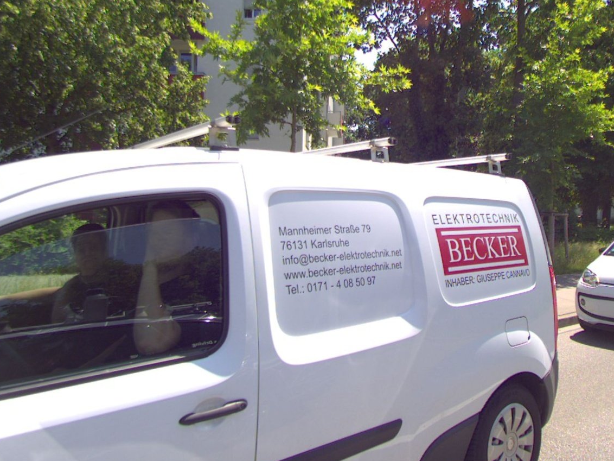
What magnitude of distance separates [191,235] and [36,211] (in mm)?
543

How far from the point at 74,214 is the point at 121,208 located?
0.13 meters

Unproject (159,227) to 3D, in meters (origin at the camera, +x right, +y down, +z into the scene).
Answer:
(-0.49, -0.01, 1.85)

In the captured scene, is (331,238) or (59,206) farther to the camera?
(331,238)

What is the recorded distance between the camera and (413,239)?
8.19ft

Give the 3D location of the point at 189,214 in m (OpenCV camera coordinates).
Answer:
(-0.46, -0.06, 2.17)

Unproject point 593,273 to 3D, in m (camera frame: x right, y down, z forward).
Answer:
(3.75, 0.54, 6.80)

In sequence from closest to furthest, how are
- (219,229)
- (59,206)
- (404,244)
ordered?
1. (59,206)
2. (219,229)
3. (404,244)

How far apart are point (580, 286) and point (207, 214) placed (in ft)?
19.7

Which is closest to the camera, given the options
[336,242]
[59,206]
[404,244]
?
[59,206]

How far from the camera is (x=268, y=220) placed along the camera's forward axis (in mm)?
2012

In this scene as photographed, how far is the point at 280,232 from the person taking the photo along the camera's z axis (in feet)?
6.86

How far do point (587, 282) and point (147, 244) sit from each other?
6355 mm

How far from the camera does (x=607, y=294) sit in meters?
6.26

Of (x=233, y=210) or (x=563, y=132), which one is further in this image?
(x=563, y=132)

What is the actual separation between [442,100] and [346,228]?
14.2 m

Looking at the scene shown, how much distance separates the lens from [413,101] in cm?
1589

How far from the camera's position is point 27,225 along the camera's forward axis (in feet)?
5.32

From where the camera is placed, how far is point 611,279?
6.29 metres

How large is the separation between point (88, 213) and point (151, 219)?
209 millimetres

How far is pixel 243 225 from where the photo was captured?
6.40 feet

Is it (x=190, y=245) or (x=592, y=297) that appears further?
(x=592, y=297)

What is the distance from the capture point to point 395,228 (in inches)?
97.3
